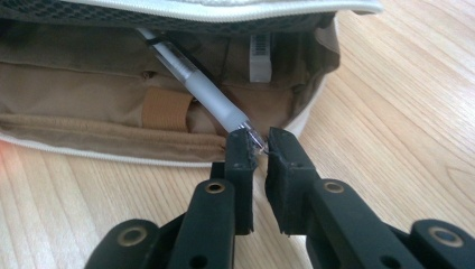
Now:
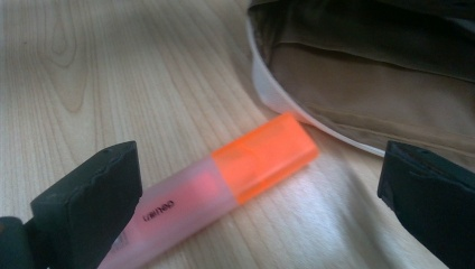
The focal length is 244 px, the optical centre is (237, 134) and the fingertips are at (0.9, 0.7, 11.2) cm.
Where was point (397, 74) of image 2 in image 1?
[74, 76]
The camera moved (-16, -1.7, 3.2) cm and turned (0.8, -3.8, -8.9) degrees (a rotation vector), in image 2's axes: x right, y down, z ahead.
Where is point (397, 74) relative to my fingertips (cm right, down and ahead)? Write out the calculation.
Same point in image 1: (74, 76)
Lens distortion: small
With the camera's turn undone = (74, 76) rotated by (-0.8, 3.8, 8.9) degrees = (107, 60)
Parallax in x = 107 - 397 = -290 px
Pixels from centre = 107 - 237 = -130 px
Depth = (focal length * move right - pixels from centre * move ahead) / parallax = (244 * (-16) - (-130) * 3.2) / (-290) = (-3904 - (-416)) / (-290) = -3488 / (-290) = 12.0 cm
Right of the camera = (x - centre x) * depth / focal length = (397 - 237) * 12.0 / 244 = 7.9 cm
Down from the camera = (y - centre y) * depth / focal length = (74 - 134) * 12.0 / 244 = -3.0 cm
Offset = (right, down, depth) - fingertips = (7.9, -3.0, 12.0) - (0.9, 0.7, 11.2) = (7.0, -3.7, 0.8) cm
Would closing now pinch that exact spot? no
